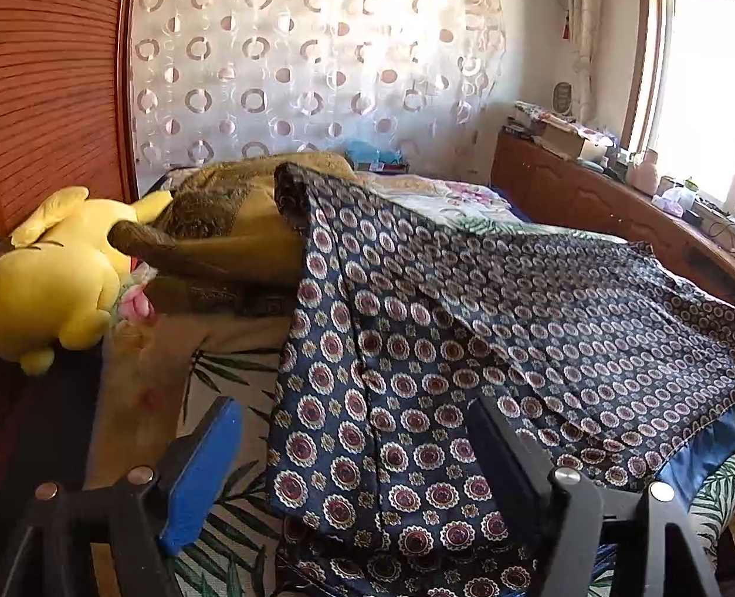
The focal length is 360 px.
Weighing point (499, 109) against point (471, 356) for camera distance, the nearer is point (471, 356).
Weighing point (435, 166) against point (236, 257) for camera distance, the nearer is point (236, 257).
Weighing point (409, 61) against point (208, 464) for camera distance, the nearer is point (208, 464).
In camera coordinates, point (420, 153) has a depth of 2.1 meters.
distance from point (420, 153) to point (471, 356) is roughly 2.2 meters
